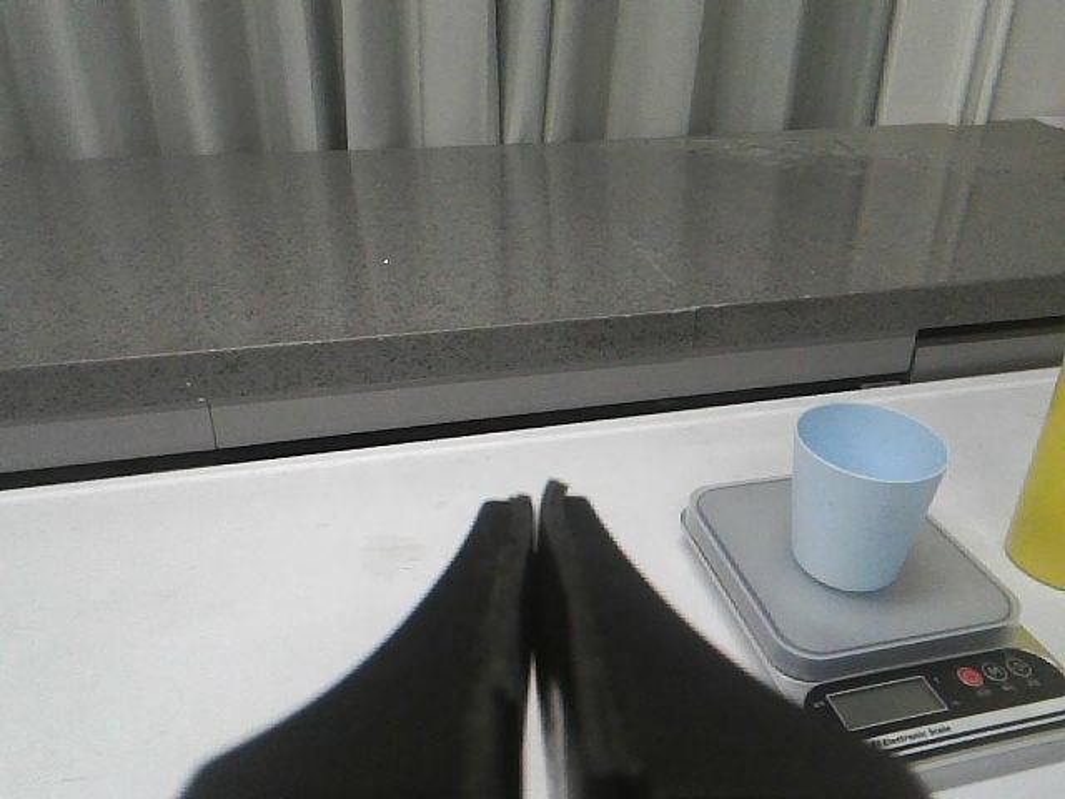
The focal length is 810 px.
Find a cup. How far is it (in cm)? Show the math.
Location: (866, 495)
Edge pixels: (870, 403), (870, 591)
Apparent size = 591 - 403 = 188 px
Actual size: about 10.1 cm
Distance from the camera = focal length * actual size / apparent size = 810 * 10.1 / 188 = 43.5 cm
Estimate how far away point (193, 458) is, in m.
0.623
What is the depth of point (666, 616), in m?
0.084
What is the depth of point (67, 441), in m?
0.595
